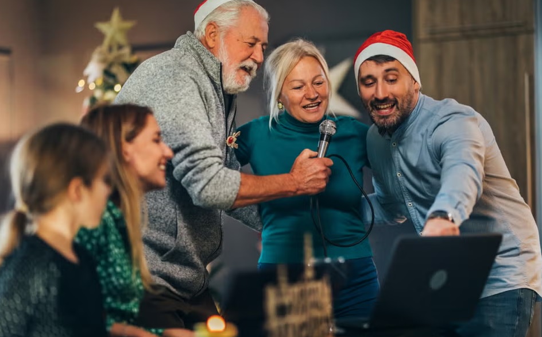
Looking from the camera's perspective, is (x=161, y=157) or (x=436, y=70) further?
(x=436, y=70)

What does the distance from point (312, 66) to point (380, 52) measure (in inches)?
11.4

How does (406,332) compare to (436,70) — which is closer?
(406,332)

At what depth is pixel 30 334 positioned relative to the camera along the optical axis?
1394 millimetres

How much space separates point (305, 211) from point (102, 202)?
0.99 m

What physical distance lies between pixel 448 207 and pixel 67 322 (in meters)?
0.90

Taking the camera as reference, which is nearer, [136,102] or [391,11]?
[136,102]

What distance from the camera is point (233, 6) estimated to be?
2242 mm

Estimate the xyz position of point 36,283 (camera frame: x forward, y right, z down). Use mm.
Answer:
(1386, -458, 224)

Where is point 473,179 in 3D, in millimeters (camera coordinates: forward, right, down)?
(1845, 527, 29)

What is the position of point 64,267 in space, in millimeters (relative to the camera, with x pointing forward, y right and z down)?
(1418, -414, 197)

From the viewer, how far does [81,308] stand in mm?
1419

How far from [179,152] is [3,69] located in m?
4.03

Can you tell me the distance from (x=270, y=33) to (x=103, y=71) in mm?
1120

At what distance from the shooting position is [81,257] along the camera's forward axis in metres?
1.48

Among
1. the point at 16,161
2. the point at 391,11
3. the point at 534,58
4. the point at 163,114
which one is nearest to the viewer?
the point at 16,161

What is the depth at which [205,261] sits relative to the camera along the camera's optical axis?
218cm

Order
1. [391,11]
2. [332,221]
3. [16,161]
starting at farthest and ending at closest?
[391,11]
[332,221]
[16,161]

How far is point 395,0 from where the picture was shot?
14.3 ft

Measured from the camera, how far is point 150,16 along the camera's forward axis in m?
5.19

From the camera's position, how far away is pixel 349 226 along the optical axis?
2.41 meters

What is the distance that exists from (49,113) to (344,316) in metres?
3.94

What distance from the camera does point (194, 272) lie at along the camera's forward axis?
2111 mm
